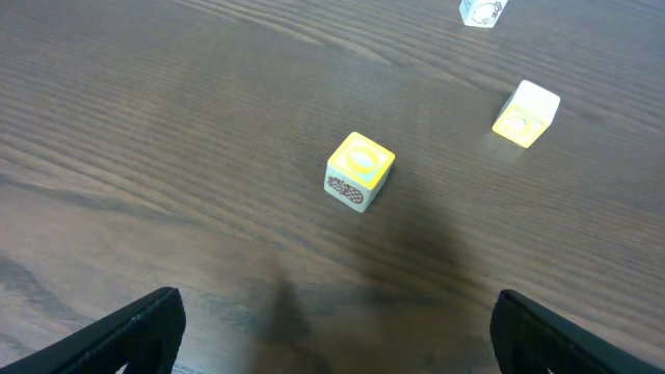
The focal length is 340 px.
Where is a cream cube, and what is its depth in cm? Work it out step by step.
Pixel: (481, 16)
Edges: (460, 14), (500, 14)
Apparent span = 500 - 460 = 40 px
Actual span ≈ 3.5 cm
Depth = focal length × actual span / apparent span = 340 × 3.5 / 40 = 29.8 cm
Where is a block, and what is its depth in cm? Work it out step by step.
Pixel: (361, 160)
Edges: (338, 198), (375, 142)
Apparent span = √((375 - 338)² + (198 - 142)²) = 67 px
Actual span ≈ 4.0 cm
Depth = focal length × actual span / apparent span = 340 × 4.0 / 67 = 20.3 cm
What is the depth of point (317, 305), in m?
0.18
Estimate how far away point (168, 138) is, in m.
0.22
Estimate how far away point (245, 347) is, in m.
0.17
